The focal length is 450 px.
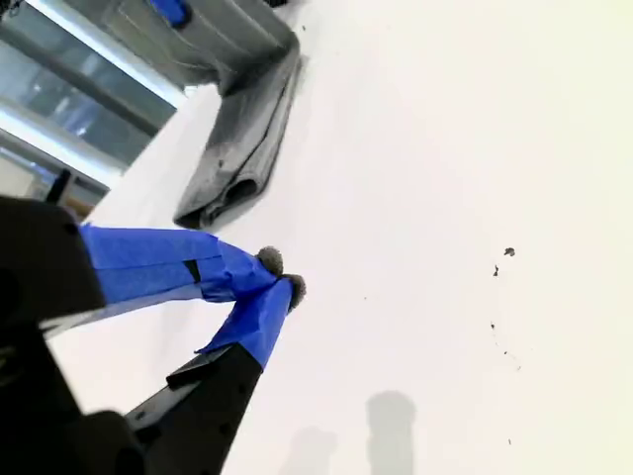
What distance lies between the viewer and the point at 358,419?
0.183 m

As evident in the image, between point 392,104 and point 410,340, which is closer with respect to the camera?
point 410,340

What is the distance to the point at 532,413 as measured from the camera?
0.474 feet

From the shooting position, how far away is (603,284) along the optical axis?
5.92 inches

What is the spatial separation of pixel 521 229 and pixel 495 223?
0.042 ft

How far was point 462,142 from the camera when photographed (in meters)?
0.234

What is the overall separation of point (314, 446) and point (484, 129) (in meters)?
0.172

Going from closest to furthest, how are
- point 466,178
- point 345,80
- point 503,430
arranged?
point 503,430
point 466,178
point 345,80

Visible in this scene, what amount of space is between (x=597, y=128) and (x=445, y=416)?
0.431 ft

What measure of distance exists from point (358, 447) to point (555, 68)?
197mm

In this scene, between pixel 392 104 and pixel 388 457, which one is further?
pixel 392 104

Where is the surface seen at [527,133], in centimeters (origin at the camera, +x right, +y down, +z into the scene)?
(9.6, -4.8, 20.8)

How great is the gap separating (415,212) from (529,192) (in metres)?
0.055

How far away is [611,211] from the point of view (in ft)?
0.531

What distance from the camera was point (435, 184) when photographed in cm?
23.0

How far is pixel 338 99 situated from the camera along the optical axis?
0.353 metres

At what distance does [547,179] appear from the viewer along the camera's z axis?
0.616ft

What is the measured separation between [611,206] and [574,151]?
0.033 metres

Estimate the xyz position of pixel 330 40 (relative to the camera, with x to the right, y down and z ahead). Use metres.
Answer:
(0.011, -0.191, 0.436)

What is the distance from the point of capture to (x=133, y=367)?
34.4 centimetres

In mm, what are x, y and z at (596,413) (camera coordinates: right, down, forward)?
(82, 52, 133)

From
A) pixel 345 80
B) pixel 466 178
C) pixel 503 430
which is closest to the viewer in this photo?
pixel 503 430

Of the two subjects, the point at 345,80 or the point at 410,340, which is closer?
the point at 410,340
